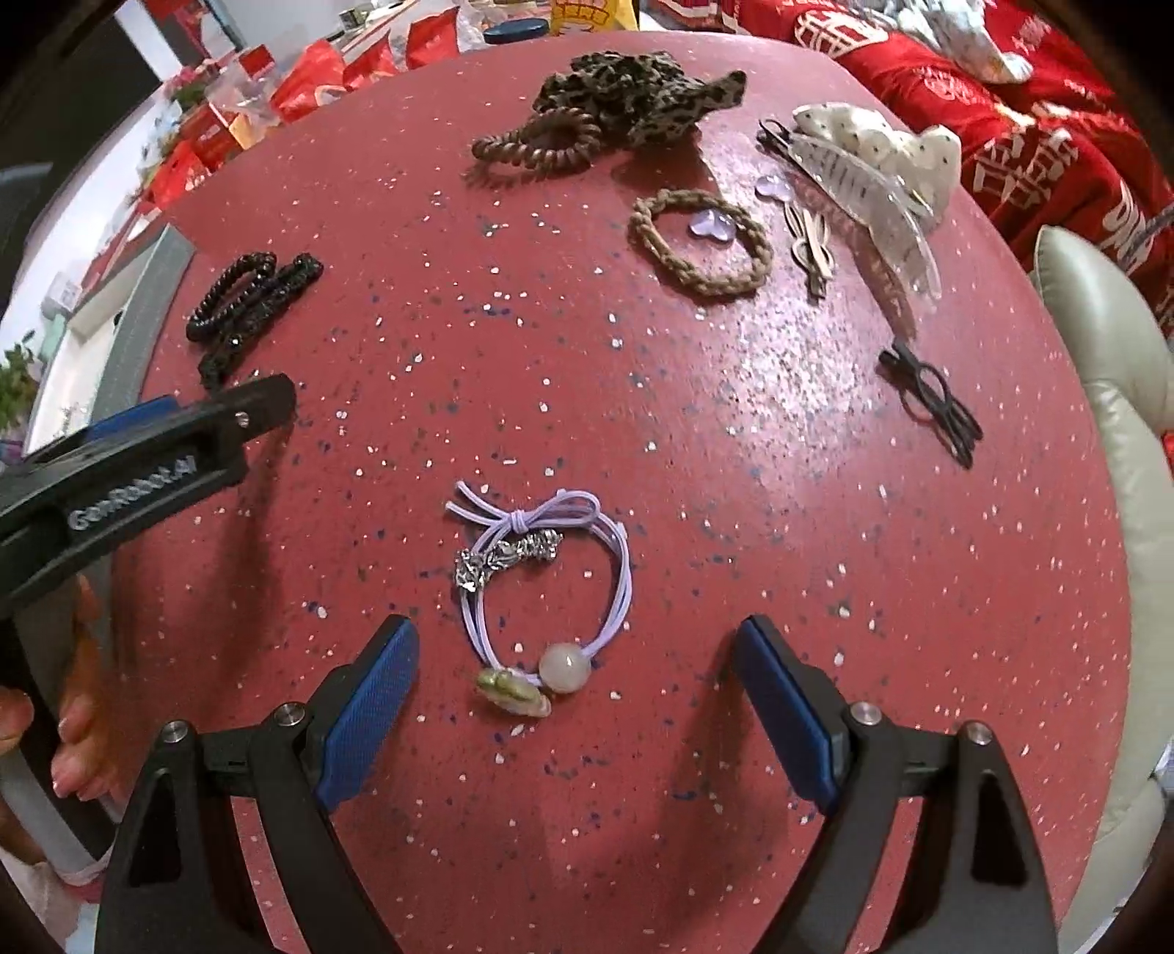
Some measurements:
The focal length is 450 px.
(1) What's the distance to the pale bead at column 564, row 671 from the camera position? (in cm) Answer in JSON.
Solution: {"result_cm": 11.2}
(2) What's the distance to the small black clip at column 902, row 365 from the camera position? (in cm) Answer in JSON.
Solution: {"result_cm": 12.7}
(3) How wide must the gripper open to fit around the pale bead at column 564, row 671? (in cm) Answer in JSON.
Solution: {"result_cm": 1.4}
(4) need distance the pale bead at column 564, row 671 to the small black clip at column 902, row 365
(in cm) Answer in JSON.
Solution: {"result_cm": 15.4}
